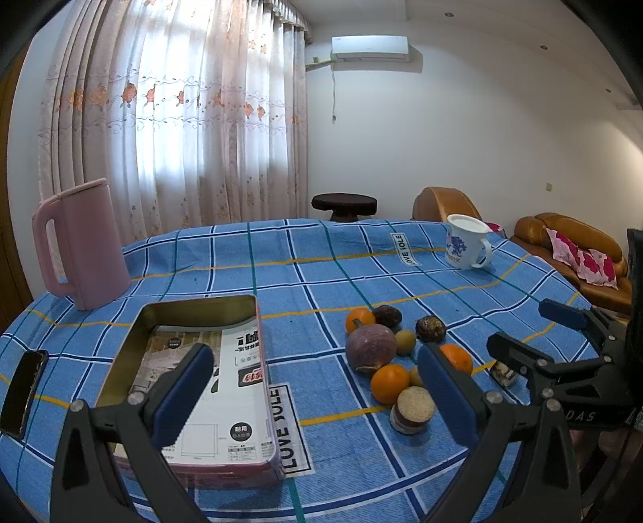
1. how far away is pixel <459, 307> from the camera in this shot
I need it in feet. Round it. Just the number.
1
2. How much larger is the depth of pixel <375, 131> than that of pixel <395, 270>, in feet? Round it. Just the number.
6
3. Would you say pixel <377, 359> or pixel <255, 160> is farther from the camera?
pixel <255, 160>
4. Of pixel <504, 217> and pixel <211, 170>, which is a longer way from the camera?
pixel <504, 217>
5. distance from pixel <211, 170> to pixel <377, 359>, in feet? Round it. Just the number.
5
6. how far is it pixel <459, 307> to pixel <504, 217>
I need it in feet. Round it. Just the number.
9
